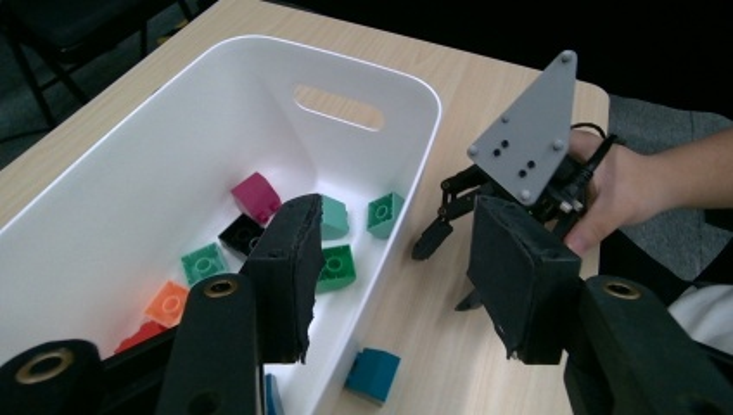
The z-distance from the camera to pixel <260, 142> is 351 millimetres.
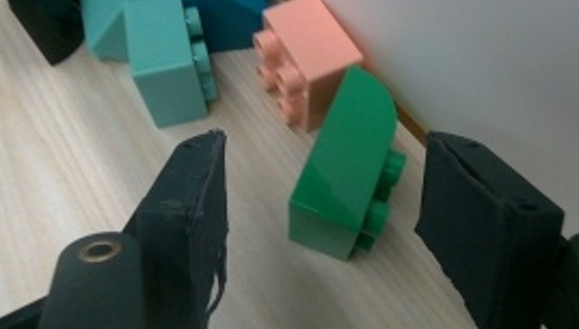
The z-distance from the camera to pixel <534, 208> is 71 millimetres.
